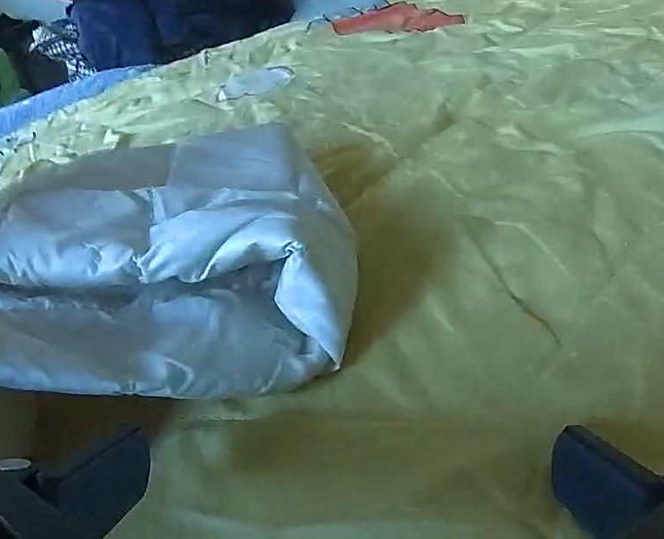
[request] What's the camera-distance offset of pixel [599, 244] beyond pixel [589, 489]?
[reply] approximately 0.10 m
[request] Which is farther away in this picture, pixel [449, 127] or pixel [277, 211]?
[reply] pixel [449, 127]
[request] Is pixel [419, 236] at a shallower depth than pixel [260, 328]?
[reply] nope
